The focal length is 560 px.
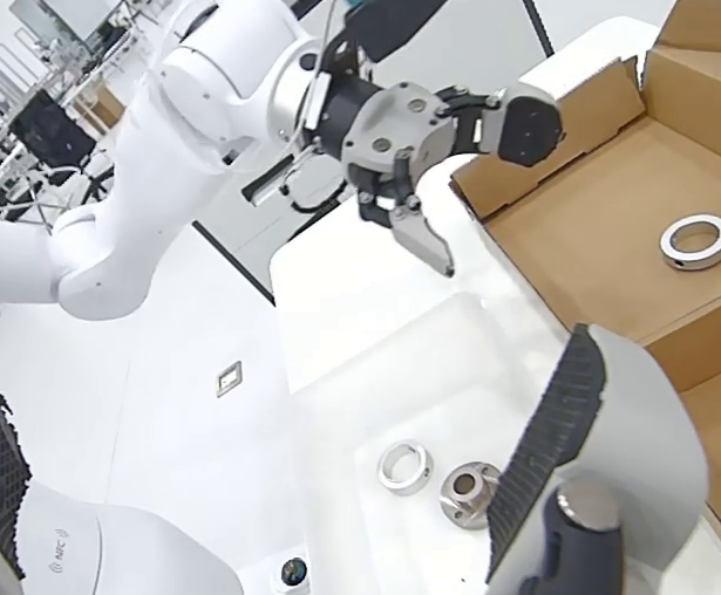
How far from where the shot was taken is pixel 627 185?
1.945ft

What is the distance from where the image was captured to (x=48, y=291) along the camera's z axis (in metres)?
0.524

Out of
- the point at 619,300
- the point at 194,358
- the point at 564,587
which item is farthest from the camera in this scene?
the point at 194,358

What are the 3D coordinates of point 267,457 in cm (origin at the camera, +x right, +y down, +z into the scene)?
(-32.3, 52.3, 179.0)

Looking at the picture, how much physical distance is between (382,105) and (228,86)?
115 mm

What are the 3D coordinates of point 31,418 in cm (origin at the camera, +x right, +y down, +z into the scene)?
(-202.2, 72.7, 314.4)

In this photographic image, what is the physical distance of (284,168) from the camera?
1.137 meters

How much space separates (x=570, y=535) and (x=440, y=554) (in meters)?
0.405

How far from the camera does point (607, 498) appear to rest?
77mm

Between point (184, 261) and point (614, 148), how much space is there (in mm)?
2924

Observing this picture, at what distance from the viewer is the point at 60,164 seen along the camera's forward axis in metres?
4.054

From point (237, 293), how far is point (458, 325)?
225.0cm

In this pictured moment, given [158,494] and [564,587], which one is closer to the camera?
[564,587]

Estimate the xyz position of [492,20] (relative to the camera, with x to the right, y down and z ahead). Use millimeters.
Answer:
(223, -485, 1040)

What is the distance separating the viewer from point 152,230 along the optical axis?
0.495m

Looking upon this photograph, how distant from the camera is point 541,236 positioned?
0.609 m

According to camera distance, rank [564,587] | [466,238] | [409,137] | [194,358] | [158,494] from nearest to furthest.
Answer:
[564,587] < [409,137] < [466,238] < [158,494] < [194,358]

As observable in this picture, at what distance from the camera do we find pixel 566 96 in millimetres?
631

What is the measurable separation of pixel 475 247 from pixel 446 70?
552 millimetres

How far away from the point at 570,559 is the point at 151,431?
2.491 metres

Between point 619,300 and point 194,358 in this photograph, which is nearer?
point 619,300

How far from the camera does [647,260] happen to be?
1.699ft

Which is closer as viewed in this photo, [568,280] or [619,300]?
[619,300]
